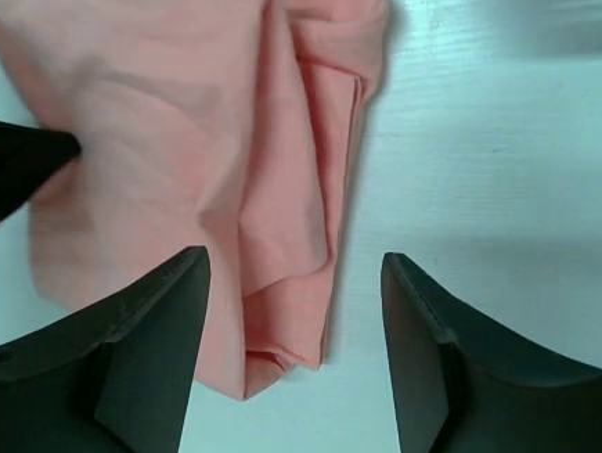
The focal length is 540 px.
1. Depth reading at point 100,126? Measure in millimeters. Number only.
358
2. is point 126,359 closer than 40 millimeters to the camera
nope
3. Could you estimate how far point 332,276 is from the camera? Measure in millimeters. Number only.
328
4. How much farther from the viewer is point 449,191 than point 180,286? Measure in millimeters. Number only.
164
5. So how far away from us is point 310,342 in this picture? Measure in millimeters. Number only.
342
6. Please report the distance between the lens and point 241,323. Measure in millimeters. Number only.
329
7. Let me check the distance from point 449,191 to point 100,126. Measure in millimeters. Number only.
228
